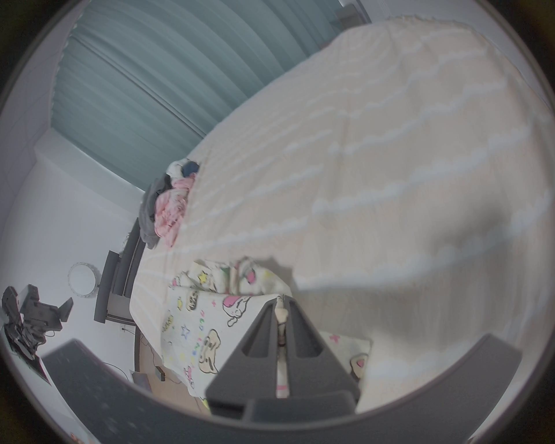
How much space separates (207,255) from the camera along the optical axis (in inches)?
10.76

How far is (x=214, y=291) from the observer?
0.194 m

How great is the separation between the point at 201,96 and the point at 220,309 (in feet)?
5.379

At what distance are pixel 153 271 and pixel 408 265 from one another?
29.78 inches

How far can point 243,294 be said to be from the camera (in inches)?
5.69

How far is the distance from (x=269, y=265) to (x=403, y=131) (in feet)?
0.769

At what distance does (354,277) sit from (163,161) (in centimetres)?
225.9

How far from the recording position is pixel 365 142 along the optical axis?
16.2 cm

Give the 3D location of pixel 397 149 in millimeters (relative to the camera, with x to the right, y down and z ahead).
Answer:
(137, -83, 131)

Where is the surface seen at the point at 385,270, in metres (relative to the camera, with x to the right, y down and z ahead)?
(0.090, 0.040, 0.104)

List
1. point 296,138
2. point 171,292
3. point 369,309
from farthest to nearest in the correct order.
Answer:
point 296,138 > point 171,292 > point 369,309

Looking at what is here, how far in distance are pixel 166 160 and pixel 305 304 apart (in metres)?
2.200

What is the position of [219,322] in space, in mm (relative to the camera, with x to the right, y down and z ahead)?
(-53, 92, 117)

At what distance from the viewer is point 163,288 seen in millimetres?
359

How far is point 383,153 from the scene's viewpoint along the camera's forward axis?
142mm

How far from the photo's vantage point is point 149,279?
1.643 ft

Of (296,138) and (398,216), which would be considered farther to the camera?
(296,138)

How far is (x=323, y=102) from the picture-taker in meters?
0.263

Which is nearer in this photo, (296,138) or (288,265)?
(288,265)

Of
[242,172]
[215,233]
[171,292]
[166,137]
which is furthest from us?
[166,137]

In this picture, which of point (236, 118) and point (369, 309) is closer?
point (369, 309)

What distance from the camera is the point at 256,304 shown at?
100 mm

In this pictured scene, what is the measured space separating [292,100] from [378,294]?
0.506 m
